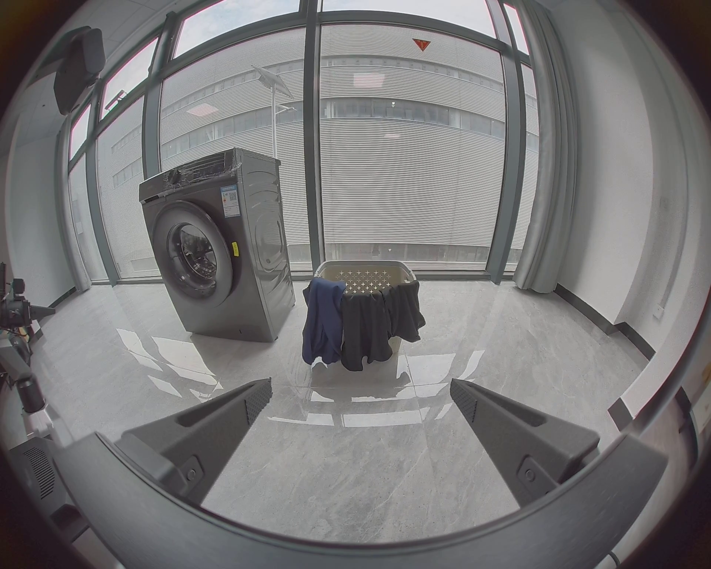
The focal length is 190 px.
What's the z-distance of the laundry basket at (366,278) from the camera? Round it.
about 91 cm
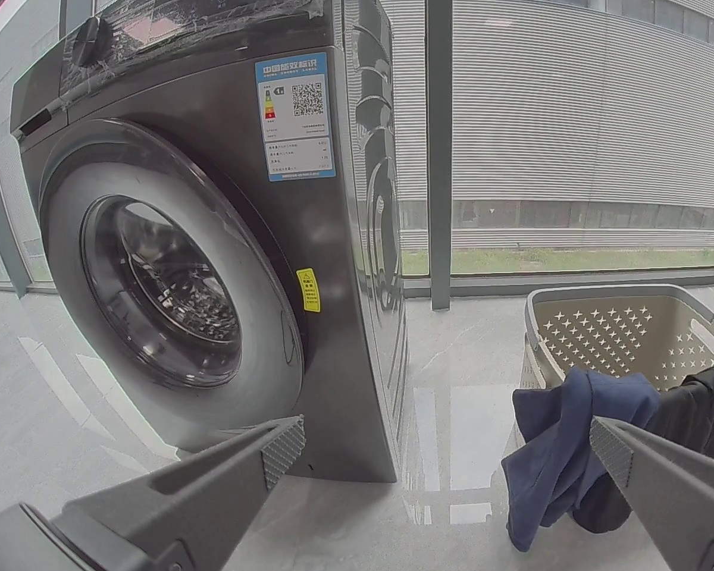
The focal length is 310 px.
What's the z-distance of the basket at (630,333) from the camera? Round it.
about 49 cm
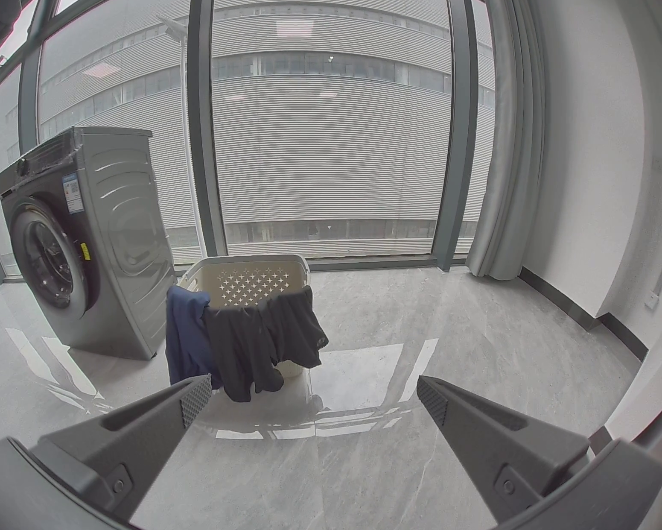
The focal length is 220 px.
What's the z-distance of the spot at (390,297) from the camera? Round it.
about 116 cm
